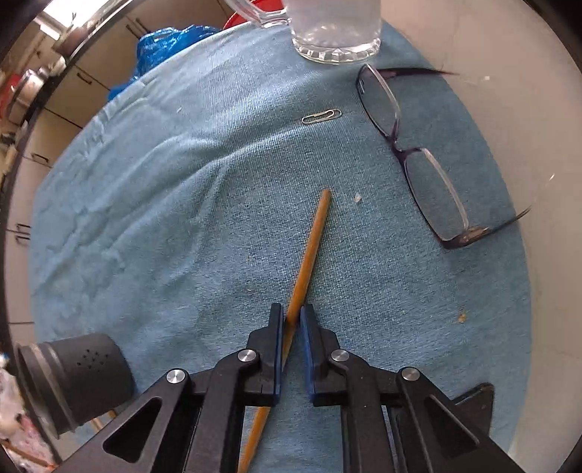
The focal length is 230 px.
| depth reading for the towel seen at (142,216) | 0.163m. |
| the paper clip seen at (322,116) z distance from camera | 0.145m. |
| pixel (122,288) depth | 0.159m. |
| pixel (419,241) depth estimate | 0.121m. |
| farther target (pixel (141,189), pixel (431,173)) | Pixel (141,189). |
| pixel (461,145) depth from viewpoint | 0.122m. |
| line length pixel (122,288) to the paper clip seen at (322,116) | 0.214m. |
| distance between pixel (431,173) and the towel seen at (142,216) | 0.217m. |
